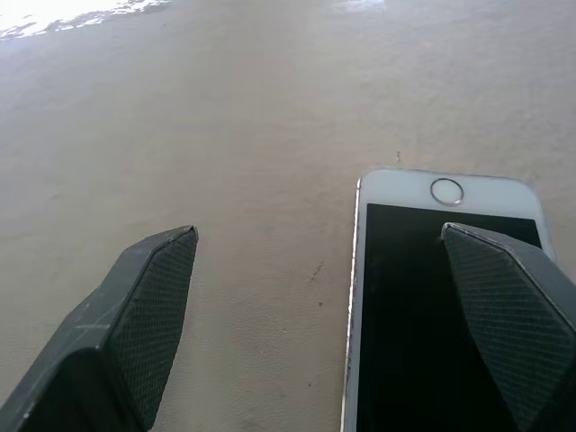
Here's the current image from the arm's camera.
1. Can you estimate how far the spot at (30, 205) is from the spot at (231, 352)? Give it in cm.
10 cm.
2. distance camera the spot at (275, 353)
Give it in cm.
10 cm.
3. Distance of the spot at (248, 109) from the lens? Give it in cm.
16 cm.
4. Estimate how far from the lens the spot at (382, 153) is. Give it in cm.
14 cm.
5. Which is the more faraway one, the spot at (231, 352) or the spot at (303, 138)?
The spot at (303, 138).
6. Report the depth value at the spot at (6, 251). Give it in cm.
13 cm.
